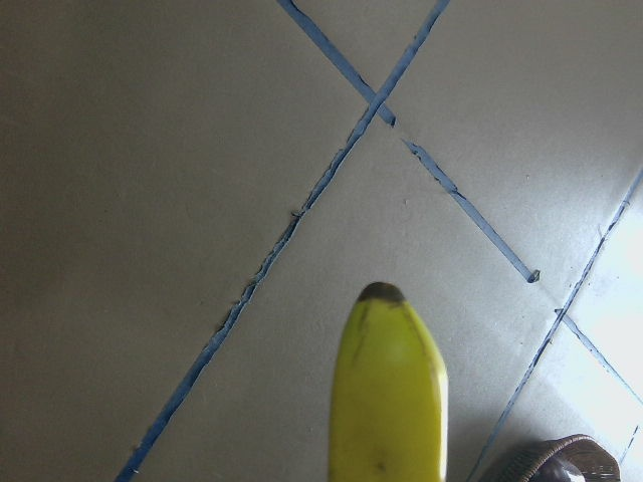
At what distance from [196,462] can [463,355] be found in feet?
0.955

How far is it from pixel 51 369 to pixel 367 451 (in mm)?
249

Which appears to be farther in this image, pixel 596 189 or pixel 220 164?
pixel 596 189

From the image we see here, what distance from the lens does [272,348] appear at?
0.372 metres

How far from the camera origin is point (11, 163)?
0.255 m

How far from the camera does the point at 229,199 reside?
0.325 meters

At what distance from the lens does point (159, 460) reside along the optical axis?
13.41 inches

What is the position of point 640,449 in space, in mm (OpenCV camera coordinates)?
(567, 367, 826)

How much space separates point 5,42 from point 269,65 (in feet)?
0.498

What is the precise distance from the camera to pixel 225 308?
342 mm

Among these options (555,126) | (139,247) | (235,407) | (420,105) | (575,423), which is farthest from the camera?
(575,423)

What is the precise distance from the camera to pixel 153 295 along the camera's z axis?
31.2 centimetres

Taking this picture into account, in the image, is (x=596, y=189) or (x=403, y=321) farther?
(x=596, y=189)

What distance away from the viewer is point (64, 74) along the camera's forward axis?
0.259 meters

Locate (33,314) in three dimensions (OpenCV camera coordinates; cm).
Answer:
(-17.1, 4.2, 27.7)

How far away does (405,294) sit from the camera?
17.18 inches

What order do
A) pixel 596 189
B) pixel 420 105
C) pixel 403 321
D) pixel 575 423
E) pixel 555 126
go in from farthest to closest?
pixel 575 423, pixel 596 189, pixel 555 126, pixel 420 105, pixel 403 321

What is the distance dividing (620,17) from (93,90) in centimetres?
55.2

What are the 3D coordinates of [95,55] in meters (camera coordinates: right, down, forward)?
(-0.128, -0.107, 0.265)

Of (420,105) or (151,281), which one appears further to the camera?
(420,105)

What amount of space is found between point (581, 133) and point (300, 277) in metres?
0.378

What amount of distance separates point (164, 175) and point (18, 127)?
0.081 metres

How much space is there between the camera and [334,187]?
36.9 centimetres
